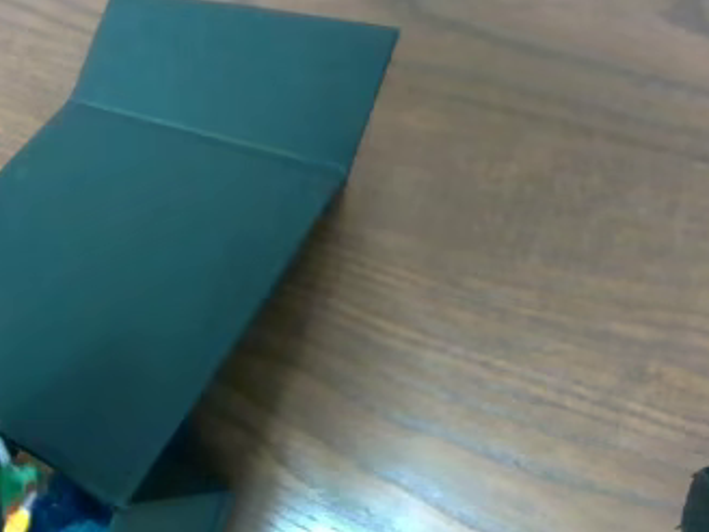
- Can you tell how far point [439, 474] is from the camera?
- I'd say 31 cm.
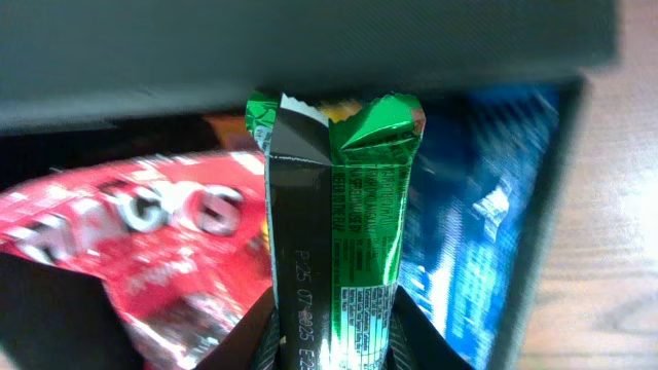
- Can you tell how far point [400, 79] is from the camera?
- I'd say 7 cm.
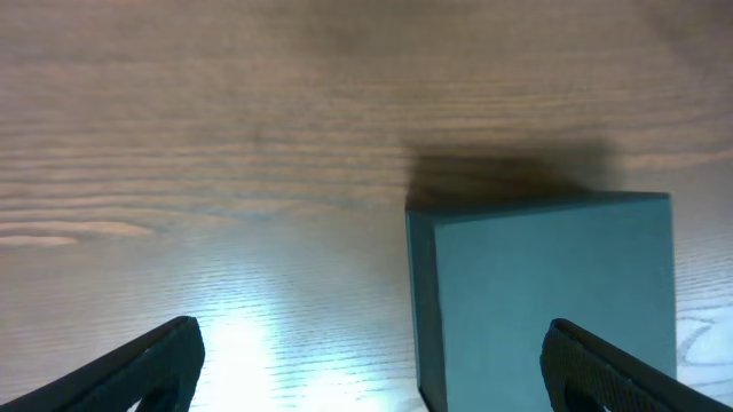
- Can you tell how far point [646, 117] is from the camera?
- I'd say 38 cm.
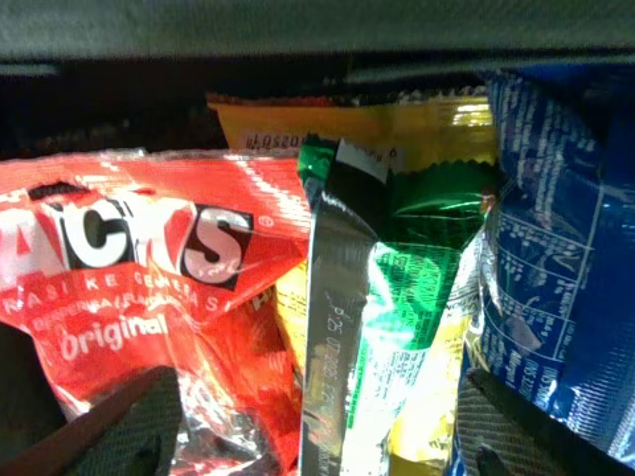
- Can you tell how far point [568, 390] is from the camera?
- I'd say 8 cm.
